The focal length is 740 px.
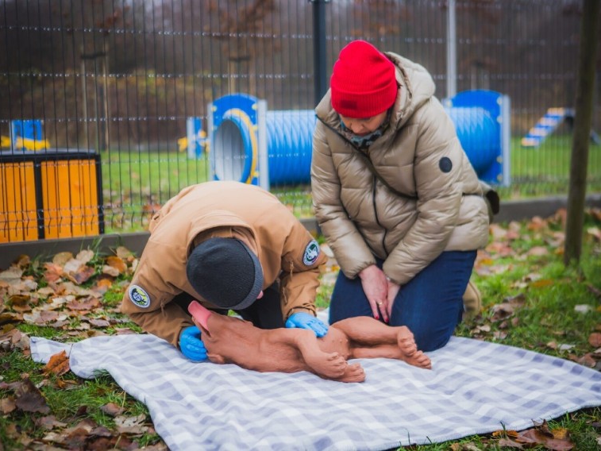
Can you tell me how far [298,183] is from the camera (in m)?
7.44

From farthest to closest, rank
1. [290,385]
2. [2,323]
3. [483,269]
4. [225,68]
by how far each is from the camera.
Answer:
[225,68]
[483,269]
[2,323]
[290,385]

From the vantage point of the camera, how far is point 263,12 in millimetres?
8817

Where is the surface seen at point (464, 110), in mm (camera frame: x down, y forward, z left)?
(-1316, 8482, -1875)

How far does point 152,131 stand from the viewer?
6.51m

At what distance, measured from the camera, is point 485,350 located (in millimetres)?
3958

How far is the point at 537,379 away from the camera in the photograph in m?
3.53

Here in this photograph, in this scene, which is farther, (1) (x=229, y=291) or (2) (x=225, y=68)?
(2) (x=225, y=68)

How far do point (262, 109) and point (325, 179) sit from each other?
112 inches

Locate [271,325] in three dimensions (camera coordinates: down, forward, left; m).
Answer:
(0.51, 3.77, 0.15)

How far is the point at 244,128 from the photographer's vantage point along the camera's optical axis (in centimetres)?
668

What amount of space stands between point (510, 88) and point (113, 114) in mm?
4767

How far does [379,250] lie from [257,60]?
310 centimetres

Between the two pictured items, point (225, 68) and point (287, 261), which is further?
point (225, 68)

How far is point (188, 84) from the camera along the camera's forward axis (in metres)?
6.28

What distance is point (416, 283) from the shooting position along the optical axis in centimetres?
398

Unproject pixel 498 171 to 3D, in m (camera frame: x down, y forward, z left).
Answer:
(-0.65, 8.81, -2.35)

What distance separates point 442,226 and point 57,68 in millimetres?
3187

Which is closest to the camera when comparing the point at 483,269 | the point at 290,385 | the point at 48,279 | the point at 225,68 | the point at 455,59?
the point at 290,385

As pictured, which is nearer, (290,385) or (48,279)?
(290,385)

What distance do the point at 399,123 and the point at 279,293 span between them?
1055 millimetres

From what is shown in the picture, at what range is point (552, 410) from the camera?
3.13 metres

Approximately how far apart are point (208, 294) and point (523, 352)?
1.85 meters
